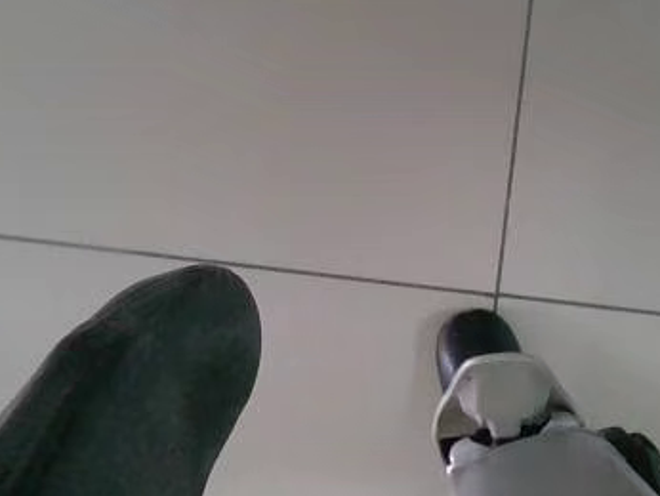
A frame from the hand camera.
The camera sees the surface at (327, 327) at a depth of 63.5 centimetres.
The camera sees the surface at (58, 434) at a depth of 6.6 centimetres.
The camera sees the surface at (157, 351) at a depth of 7.8 centimetres.
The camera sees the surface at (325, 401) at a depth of 62.8 centimetres.
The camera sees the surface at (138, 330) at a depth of 7.8 centimetres.
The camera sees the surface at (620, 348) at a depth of 59.7 centimetres.
